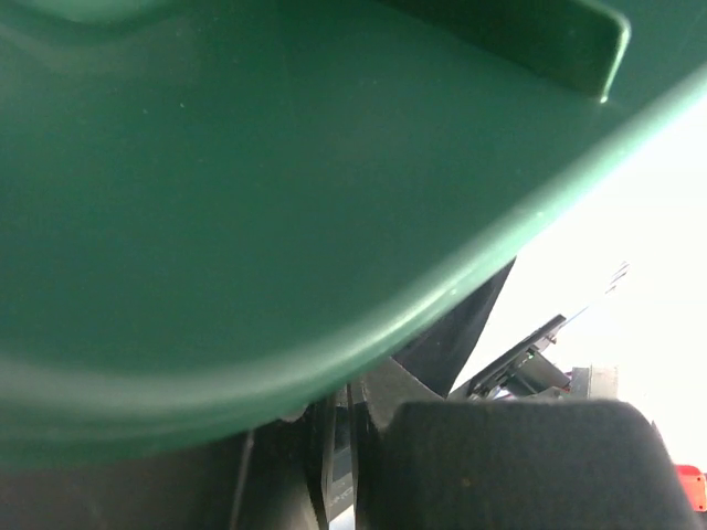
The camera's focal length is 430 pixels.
<question>Which is further off, point [390, 380] or point [613, 204]?</question>
<answer>Point [613, 204] is farther.</answer>
<question>If you stretched a string from point [631, 506] straight to point [576, 339], how long would it be? Round it.</question>
<answer>About 34 in apart.</answer>
<question>Point [440, 377] further away than point [576, 339]? Return a boolean.</question>
<answer>False</answer>
<question>Tell me how far it is between point [613, 204] and point [656, 275]. Round it.</question>
<answer>Looks like 13 in.</answer>
<question>please estimate depth for point [631, 506]
Round it.</question>
<answer>The camera is 1 in from point [631, 506].</answer>
<question>Could you estimate how far point [656, 275] is from the camera? Round it.</question>
<answer>I'd estimate 25 in.</answer>
<question>Depth reading at point [586, 310]? Round it.</question>
<answer>Maybe 27 in.</answer>
